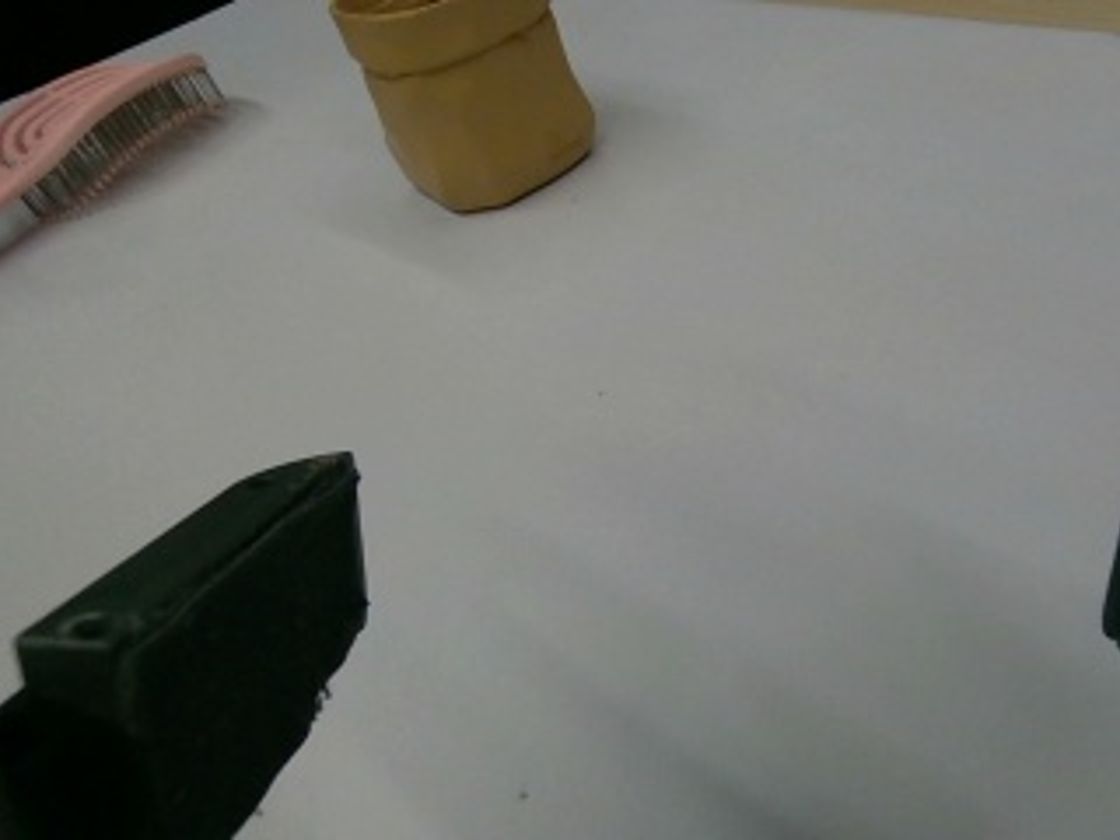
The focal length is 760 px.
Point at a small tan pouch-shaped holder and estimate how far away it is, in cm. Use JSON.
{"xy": [474, 89], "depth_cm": 27.2}
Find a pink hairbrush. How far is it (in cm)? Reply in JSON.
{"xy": [89, 120], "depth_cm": 35.6}
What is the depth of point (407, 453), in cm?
22.1
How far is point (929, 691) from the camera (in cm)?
15.0
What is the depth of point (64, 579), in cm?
21.1
